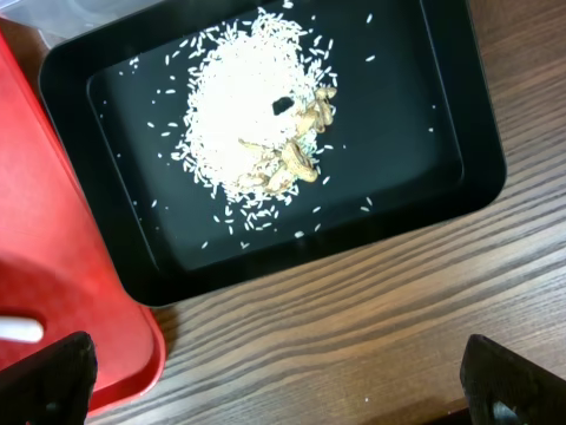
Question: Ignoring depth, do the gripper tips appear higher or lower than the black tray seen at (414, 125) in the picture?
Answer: lower

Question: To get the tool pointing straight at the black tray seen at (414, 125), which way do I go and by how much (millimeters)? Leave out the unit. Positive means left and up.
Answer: (-96, 14)

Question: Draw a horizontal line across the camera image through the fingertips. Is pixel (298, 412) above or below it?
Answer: below

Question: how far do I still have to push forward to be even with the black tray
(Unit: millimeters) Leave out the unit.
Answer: 203

